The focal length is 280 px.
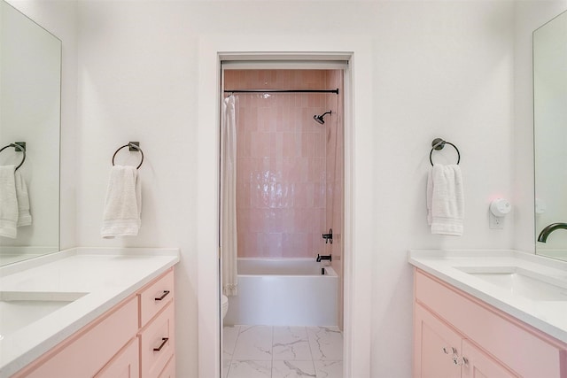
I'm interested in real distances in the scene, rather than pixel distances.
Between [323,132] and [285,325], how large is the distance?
2050 mm

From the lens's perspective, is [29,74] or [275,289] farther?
[275,289]

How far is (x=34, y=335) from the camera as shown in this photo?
2.27 ft

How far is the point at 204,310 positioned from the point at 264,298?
1.06 m

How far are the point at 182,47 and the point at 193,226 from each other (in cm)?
100

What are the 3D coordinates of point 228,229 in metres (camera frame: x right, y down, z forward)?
(-0.47, 0.34, 2.38)

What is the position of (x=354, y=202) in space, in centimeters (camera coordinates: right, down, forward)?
(39, 7, 155)

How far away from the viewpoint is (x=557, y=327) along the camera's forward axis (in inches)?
30.3

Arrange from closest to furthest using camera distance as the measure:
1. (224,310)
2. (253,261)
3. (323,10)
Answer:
(323,10), (224,310), (253,261)

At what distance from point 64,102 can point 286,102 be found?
2179 millimetres

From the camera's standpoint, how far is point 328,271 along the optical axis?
2744 millimetres

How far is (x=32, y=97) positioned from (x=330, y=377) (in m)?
2.30

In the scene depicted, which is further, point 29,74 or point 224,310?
point 224,310

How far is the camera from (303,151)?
3.24 m

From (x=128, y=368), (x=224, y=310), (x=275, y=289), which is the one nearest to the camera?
(x=128, y=368)

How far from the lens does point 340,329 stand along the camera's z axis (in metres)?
2.45

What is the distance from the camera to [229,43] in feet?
5.05

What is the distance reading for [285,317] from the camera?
2506 millimetres

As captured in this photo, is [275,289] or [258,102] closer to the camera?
[275,289]

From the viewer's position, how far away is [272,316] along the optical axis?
2.51m

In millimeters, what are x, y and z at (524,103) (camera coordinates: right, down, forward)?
(1305, -465, 1526)

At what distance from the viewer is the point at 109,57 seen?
157 centimetres

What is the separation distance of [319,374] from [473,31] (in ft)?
7.56
